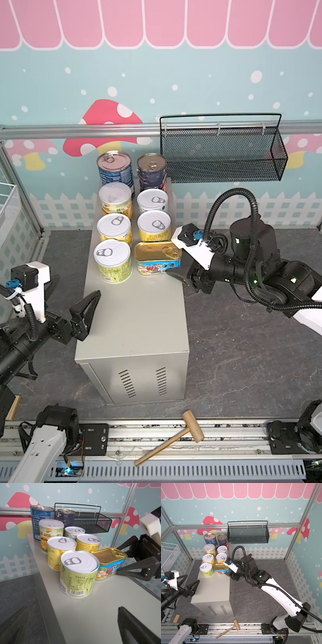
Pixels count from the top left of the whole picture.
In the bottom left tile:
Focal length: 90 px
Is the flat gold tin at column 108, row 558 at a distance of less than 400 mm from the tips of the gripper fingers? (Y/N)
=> Y
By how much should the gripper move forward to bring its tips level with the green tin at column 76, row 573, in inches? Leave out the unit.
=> 2.3
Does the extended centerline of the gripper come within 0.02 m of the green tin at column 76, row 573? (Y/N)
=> Y
